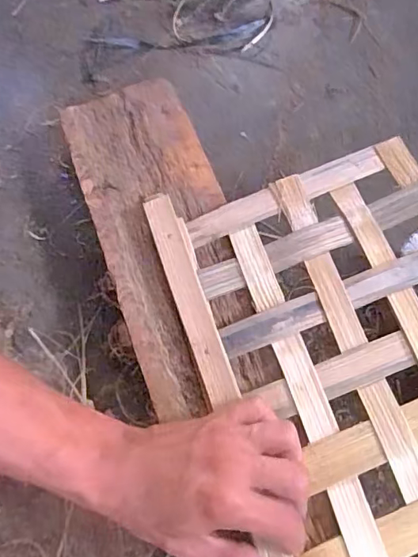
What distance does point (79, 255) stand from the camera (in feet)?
1.620

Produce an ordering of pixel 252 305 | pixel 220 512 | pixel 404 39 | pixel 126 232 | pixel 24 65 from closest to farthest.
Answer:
pixel 220 512 < pixel 252 305 < pixel 126 232 < pixel 404 39 < pixel 24 65

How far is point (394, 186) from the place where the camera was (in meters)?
0.391

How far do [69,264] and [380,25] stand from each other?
0.434 metres

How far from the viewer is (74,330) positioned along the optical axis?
462mm

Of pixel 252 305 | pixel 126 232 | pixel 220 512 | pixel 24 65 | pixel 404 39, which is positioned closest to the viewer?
pixel 220 512

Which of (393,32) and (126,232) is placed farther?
(393,32)

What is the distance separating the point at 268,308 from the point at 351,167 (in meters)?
0.143

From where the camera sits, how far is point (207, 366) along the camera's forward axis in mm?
376

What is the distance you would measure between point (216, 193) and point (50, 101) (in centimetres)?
24.0

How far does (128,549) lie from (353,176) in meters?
0.339

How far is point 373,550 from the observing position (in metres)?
0.310

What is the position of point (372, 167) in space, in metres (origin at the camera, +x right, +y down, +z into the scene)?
(0.141, -0.096, 0.402)

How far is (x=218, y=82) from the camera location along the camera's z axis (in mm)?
542

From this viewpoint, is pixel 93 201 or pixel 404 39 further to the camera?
pixel 404 39

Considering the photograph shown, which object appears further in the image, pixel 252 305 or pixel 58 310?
pixel 58 310

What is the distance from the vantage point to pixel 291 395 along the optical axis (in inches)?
13.90

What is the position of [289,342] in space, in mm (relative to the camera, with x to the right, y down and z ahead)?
(63, 48, 366)

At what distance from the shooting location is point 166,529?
0.301m

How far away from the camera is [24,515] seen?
16.19 inches

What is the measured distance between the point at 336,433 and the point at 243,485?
3.26 inches

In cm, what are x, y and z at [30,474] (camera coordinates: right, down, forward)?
(-9.4, 10.8, 30.1)

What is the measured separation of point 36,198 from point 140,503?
32.5cm
